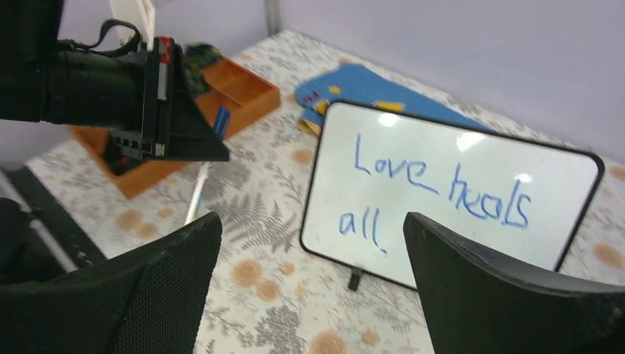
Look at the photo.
1. What's the depth of pixel (272, 198) in this frame?
A. 52.4 centimeters
B. 35.7 centimeters
A
2. depth from camera for pixel (319, 232)
A. 71.2 centimeters
B. 42.9 centimeters
B
3. Now find how far pixel (267, 244) is from pixel (529, 74).
A. 40.2 centimeters
B. 57.7 centimeters
C. 28.0 centimeters
D. 83.0 centimeters
B
4. i need the depth for pixel (257, 14)
A. 87.4 centimeters
B. 304.4 centimeters
C. 200.8 centimeters
D. 132.5 centimeters
A
5. Based on this photo, what's the distance between pixel (257, 14) and pixel (301, 15)?
A. 12.2 centimeters
B. 19.5 centimeters
C. 7.6 centimeters
A
6. depth of pixel (536, 298)
A. 3.0 centimeters
B. 6.2 centimeters
C. 1.5 centimeters
D. 0.7 centimeters
B
7. Need the farther of pixel (267, 244) and pixel (301, 15) from the camera.
A. pixel (301, 15)
B. pixel (267, 244)
A
